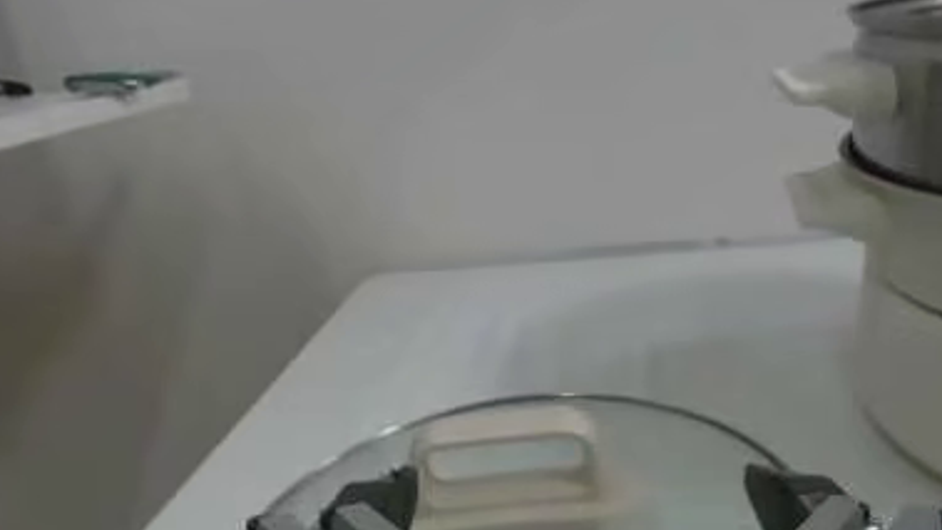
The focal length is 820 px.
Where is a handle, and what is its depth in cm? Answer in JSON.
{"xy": [846, 85], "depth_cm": 37.1}
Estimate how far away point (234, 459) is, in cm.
49.7
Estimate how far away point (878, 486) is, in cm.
39.8
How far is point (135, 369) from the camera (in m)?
0.887
